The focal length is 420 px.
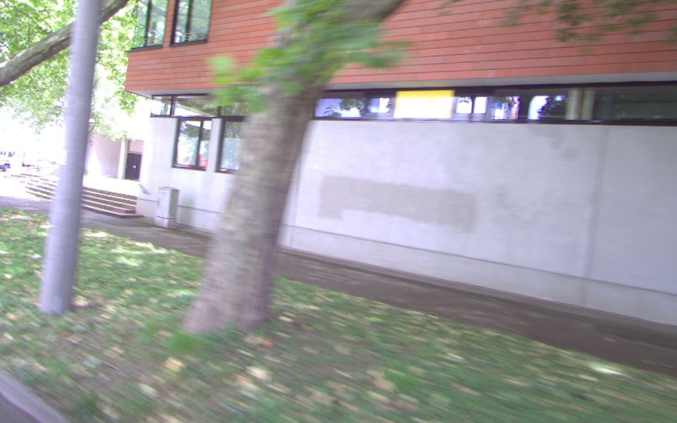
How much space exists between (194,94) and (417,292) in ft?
30.9

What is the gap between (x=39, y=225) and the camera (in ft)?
29.3

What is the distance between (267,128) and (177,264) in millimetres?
4149

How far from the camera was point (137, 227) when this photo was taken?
1165cm

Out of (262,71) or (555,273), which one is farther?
(555,273)

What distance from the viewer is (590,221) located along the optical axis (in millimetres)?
7642

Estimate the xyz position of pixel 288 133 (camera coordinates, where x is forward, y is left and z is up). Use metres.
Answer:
(3.29, 0.39, 0.58)

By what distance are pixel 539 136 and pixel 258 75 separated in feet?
23.1

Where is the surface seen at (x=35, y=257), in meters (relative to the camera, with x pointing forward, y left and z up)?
(5.96, 4.30, -0.62)

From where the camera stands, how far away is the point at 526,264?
814 cm

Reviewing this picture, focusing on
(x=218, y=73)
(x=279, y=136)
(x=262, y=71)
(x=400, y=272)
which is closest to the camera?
(x=218, y=73)

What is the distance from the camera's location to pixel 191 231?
480 inches

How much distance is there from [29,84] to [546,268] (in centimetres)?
1809

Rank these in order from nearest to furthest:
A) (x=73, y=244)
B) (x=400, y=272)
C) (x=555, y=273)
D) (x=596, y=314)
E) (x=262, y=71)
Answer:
(x=262, y=71) → (x=73, y=244) → (x=596, y=314) → (x=555, y=273) → (x=400, y=272)

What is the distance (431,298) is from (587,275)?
291 cm

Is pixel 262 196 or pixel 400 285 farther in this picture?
pixel 400 285

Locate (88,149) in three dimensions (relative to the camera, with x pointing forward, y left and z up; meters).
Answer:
(3.81, 2.27, 0.54)

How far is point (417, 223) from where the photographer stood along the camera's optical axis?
926cm

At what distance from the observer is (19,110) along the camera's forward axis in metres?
23.9

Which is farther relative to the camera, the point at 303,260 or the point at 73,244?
the point at 303,260

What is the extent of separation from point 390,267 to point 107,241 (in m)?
5.83

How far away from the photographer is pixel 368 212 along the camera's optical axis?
9863 millimetres

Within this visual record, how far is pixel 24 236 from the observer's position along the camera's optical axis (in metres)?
7.12
